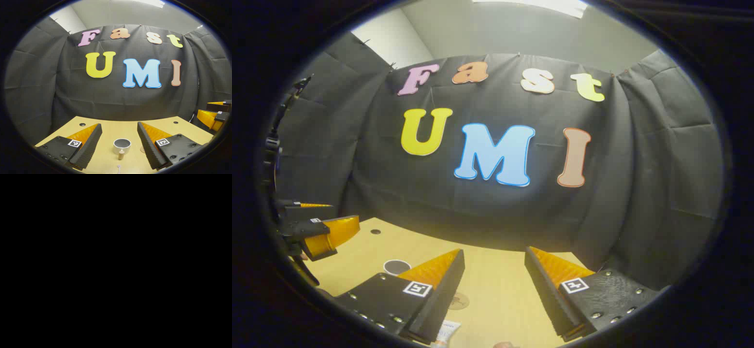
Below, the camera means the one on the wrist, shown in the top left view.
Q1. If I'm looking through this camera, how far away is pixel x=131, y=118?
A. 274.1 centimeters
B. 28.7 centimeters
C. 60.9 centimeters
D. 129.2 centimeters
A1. C

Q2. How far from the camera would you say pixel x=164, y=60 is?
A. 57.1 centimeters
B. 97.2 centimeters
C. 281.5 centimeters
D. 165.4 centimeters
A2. A

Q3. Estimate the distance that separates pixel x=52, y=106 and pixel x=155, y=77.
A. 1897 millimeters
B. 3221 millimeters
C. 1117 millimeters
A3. C

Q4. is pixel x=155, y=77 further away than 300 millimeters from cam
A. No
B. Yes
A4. B

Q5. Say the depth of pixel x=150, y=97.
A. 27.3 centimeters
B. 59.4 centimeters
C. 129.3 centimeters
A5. B

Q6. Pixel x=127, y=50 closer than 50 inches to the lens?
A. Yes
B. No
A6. A

